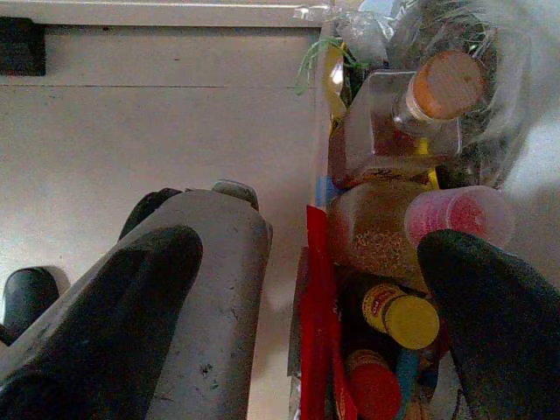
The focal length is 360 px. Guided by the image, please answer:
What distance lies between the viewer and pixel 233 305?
0.121 meters

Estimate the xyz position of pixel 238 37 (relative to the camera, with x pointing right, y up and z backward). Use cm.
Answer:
(-6.2, 26.1, -55.0)

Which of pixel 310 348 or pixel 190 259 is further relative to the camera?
pixel 310 348

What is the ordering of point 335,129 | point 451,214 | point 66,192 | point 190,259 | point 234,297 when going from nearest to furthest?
point 190,259, point 234,297, point 451,214, point 335,129, point 66,192

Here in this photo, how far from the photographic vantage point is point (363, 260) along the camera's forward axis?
23.1 centimetres

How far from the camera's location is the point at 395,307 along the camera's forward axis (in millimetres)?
194

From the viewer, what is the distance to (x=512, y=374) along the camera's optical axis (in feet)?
0.225

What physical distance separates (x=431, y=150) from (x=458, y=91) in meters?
0.049

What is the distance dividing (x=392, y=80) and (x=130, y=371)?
0.209m

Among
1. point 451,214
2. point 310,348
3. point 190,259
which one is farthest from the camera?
point 310,348

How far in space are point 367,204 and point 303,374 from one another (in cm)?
11.8

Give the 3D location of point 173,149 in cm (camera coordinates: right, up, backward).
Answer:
(-16.0, 8.6, -54.2)

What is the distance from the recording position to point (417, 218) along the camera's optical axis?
7.74 inches

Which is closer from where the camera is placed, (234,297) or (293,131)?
(234,297)

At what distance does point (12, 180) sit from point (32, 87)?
0.143 metres

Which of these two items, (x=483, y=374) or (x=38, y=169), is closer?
(x=483, y=374)

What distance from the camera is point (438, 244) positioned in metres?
0.094

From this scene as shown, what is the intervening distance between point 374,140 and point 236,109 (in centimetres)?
37.4

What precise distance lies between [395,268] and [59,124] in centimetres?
53.4

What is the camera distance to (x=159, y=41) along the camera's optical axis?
0.547 meters

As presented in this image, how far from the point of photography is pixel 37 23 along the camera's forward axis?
20.96 inches

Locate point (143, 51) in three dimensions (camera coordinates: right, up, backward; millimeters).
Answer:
(-208, 238, -546)

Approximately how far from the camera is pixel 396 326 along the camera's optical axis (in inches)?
7.60
